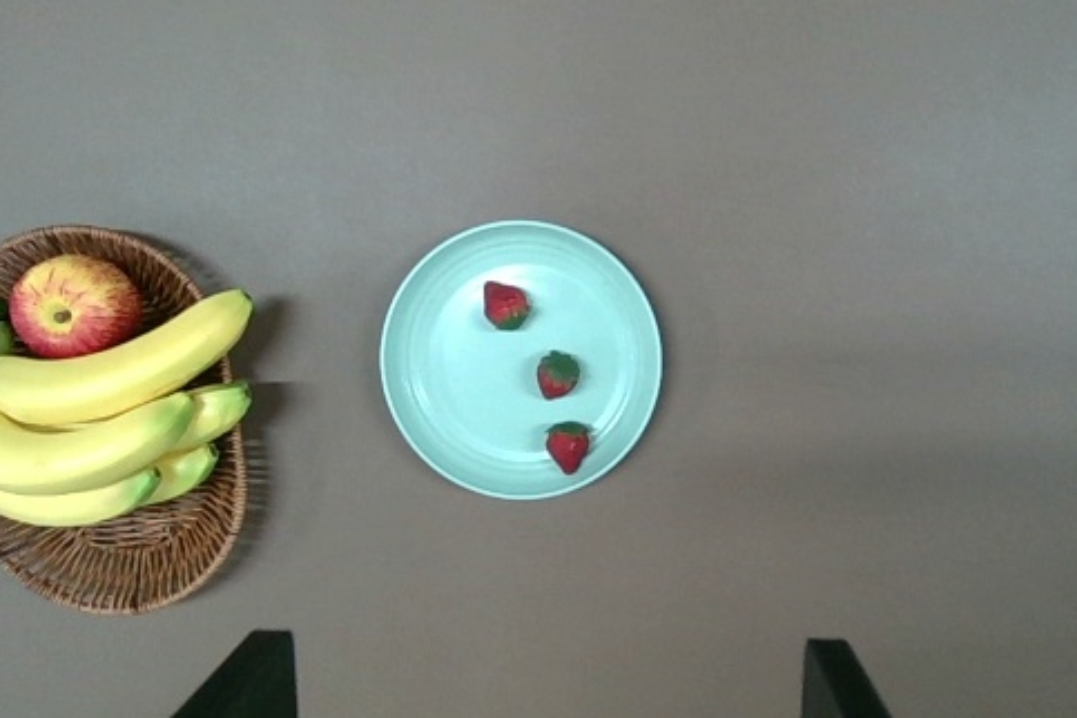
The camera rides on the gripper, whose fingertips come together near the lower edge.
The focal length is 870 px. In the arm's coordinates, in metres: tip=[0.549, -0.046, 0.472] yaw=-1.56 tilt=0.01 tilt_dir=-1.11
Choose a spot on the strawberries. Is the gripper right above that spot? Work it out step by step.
Strawberries: at (507, 304)
Where the gripper would land: (584, 394)
Error right in the picture ≈ -0.051 m
Error up in the picture ≈ 0.067 m
Picture right, in the arm's axes = (cos(yaw), sin(yaw)) = (cos(-1.56), sin(-1.56)) = (0.011, -1.000)
Picture up, in the arm's axes = (-sin(yaw), cos(yaw)) = (1.000, 0.011)
Move = error right * picture right + error up * picture up = -0.051 * (0.011, -1.000) + 0.067 * (1.000, 0.011) = (0.066, 0.052) m
New position = tip + move = (0.549, -0.046) + (0.066, 0.052) = (0.615, 0.006) m
Distance to move = sqrt(0.066^2 + 0.052^2) = 0.084 m
Lined up (within 0.02 m)? 0.084 >= 0.02, so no
